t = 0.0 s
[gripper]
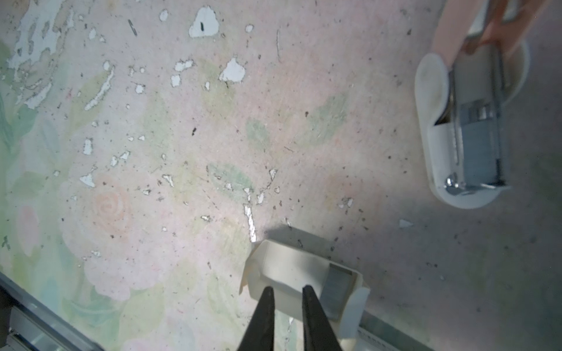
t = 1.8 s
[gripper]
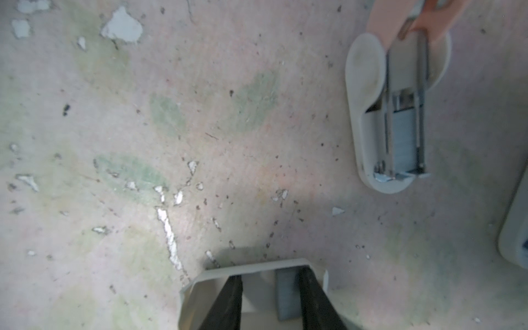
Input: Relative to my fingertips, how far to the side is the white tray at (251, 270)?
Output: 7 mm to the left
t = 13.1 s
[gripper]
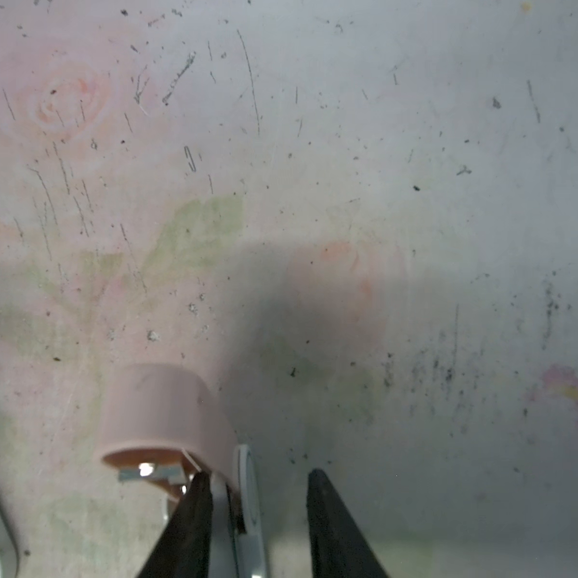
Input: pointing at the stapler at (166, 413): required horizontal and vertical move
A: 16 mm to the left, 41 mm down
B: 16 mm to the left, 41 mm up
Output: B
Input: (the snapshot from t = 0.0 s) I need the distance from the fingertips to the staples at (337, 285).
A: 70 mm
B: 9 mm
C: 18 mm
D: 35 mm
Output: D
